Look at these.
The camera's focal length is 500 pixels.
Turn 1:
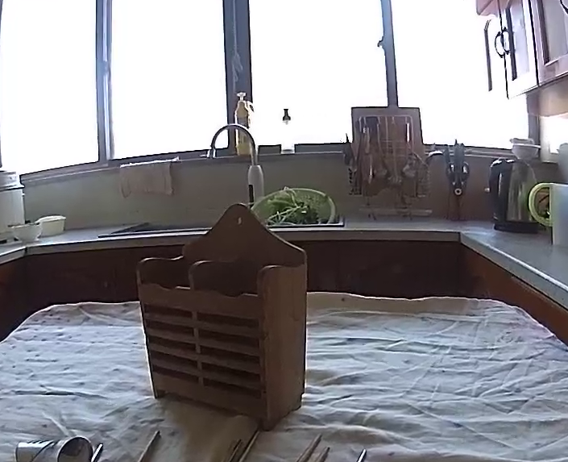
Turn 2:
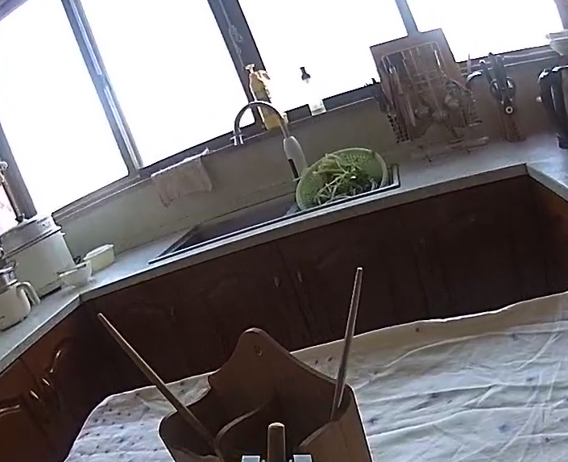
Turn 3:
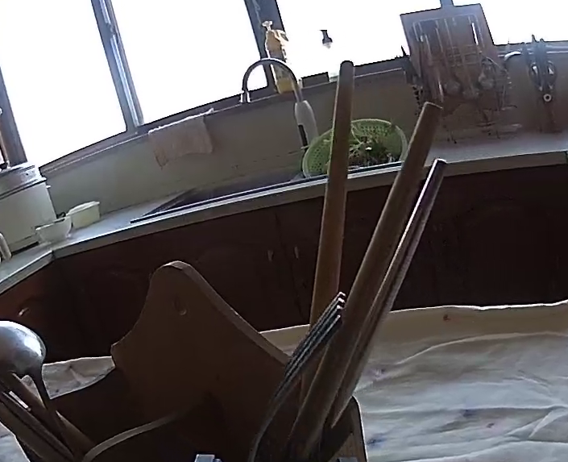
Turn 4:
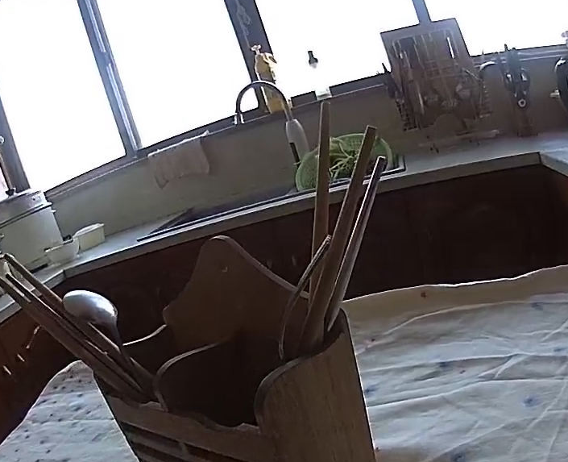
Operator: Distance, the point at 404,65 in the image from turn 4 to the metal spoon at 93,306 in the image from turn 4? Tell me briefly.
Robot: About 142.9cm.
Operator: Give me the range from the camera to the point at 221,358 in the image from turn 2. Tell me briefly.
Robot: Its depth is about 152.4cm.
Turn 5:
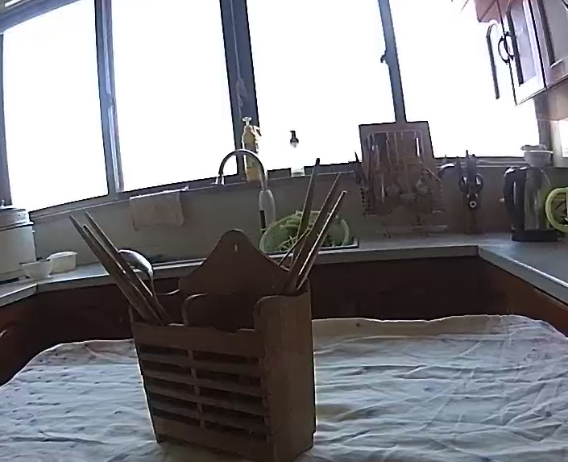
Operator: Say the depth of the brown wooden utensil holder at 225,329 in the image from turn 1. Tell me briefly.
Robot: I'd estimate 41.1cm.
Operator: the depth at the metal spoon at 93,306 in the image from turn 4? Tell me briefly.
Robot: Its depth is about 28.9cm.
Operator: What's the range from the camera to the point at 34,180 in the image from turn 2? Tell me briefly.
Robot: 235.0cm, roughly.
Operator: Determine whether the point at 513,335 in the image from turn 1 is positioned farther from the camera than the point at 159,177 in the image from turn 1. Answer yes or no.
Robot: no
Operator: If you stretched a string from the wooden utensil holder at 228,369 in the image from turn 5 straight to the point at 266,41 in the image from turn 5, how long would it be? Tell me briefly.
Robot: My estimate is 206.0cm.
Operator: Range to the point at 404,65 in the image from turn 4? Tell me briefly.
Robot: About 149.7cm from the camera.
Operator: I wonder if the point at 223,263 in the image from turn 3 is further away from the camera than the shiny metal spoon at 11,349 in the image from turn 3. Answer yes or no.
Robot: yes
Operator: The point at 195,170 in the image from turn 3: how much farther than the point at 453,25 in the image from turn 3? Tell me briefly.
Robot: It's 46.3cm farther away.
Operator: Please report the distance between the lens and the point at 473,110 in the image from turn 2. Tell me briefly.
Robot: 153.8cm from the camera.
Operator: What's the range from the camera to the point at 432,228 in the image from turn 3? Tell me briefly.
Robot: The camera is 113.3cm from the point at 432,228 in the image from turn 3.
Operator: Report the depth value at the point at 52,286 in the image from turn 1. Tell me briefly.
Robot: It's roughly 157.7cm from the lens.
